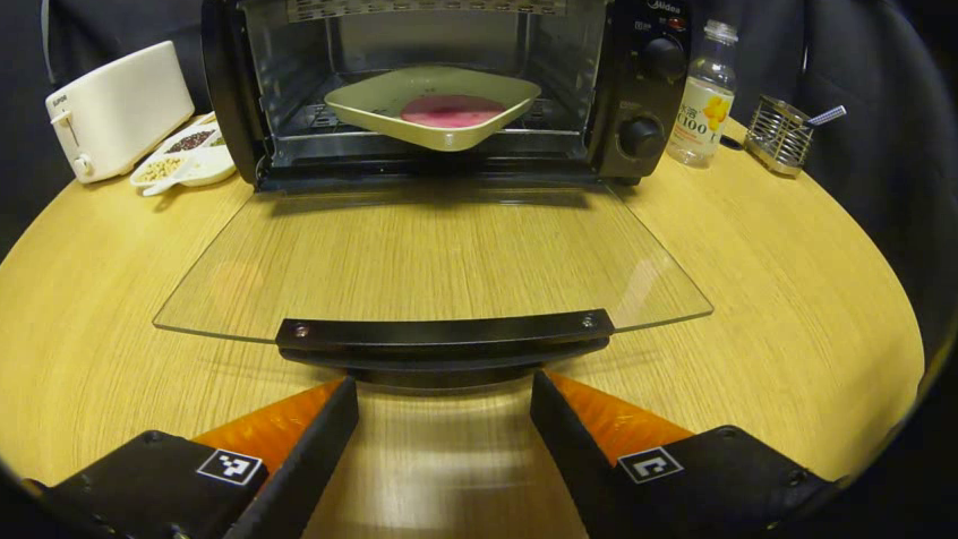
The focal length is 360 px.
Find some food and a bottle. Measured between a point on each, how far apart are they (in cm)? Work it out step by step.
Food: pixel (448, 111), depth ≈ 25.1 cm
Bottle: pixel (706, 105), depth ≈ 26.6 cm
Offset across the image ≈ 25.3 cm
Depth offset = 26.6 − 25.1 = 1.5 cm
Total distance = √(offset across the image² + depth offset²) = √(25.3² + 1.5²) = 25.3 cm
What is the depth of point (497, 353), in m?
0.14
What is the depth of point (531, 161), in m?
0.25
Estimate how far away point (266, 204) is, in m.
0.26
